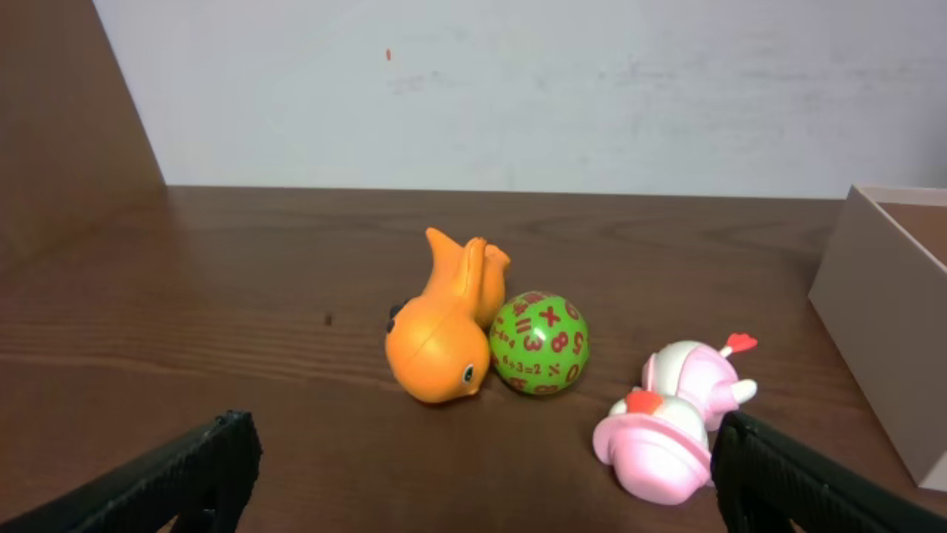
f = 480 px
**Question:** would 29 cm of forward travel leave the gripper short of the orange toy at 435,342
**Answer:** No.

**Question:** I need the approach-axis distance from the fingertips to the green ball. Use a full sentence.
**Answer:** The forward offset of the green ball from the gripper's fingertips along the gripper's axis is 17.9 cm.

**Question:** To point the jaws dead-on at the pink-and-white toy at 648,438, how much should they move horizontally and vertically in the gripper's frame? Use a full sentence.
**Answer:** Getting the TCP in line with the pink-and-white toy at 648,438 takes 8.8 cm to the right and 11.5 cm down.

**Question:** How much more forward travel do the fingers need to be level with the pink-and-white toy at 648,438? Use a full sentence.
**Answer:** Moving straight along its axis, the tool tip reaches the level of the pink-and-white toy at 648,438 after 11.1 cm.

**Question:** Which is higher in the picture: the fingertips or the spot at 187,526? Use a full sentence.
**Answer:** The fingertips are higher in the picture.

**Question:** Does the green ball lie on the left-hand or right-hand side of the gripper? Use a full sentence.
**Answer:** To line up with the green ball, the gripper must shift right.

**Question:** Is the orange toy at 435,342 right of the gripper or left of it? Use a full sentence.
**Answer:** In the photo, the orange toy at 435,342 is found to the left of the gripper.

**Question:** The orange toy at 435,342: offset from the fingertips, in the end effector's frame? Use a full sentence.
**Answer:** The TCP reaches the orange toy at 435,342 after a tool-frame translation of 2.5 cm to the left, 9.9 cm down and 17.4 cm forward.

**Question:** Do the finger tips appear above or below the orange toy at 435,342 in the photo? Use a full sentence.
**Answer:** The finger tips appear below the orange toy at 435,342 in the photo.

